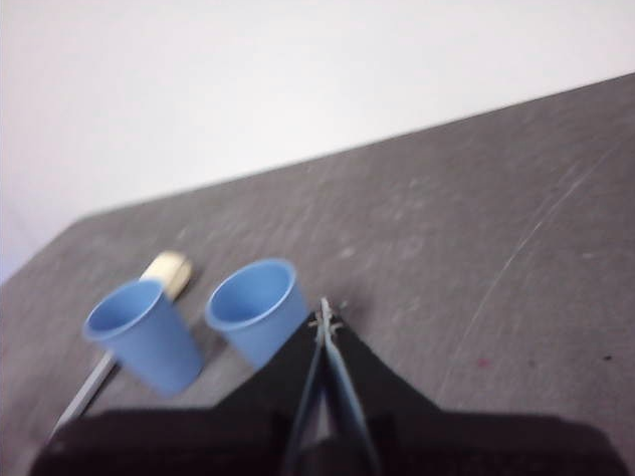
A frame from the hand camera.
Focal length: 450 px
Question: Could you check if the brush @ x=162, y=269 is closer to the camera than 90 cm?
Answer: yes

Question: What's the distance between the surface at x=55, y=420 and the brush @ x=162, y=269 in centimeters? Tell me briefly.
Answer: About 21.4 cm, straight-line.

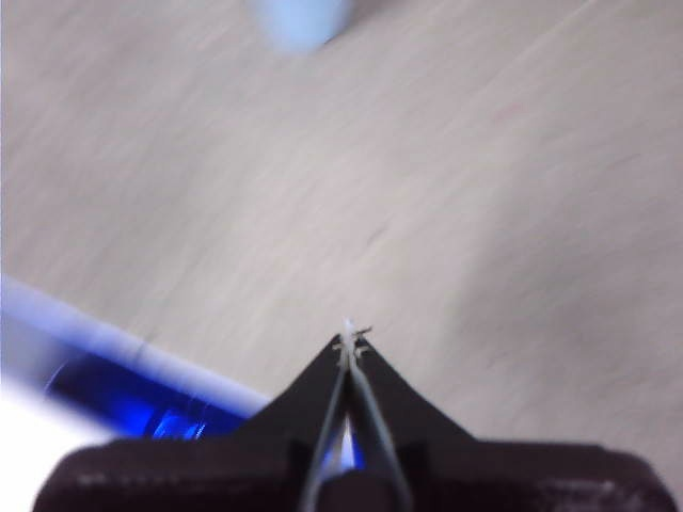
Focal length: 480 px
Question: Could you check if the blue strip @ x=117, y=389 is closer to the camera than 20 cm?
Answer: no

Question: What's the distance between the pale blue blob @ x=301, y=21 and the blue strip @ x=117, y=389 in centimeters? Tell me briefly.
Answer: About 26.6 cm, straight-line.

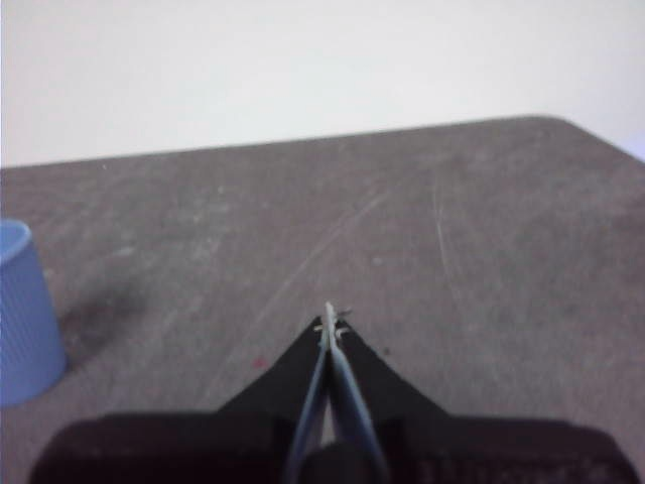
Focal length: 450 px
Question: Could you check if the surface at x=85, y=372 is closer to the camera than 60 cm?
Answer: yes

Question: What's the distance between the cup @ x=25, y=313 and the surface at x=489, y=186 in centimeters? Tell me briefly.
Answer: About 47.1 cm, straight-line.

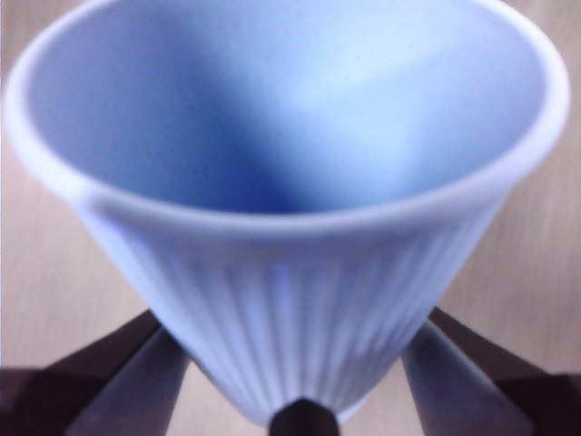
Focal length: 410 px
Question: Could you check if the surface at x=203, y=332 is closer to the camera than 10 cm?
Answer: yes

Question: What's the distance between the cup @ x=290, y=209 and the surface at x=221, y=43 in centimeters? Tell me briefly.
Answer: About 6.2 cm, straight-line.

